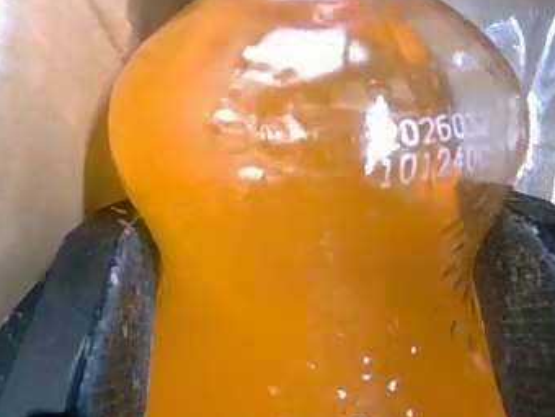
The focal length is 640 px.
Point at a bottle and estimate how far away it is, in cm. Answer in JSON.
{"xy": [317, 130], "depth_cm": 8.0}
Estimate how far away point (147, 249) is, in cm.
8.8
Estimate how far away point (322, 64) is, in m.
0.081
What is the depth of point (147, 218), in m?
0.088
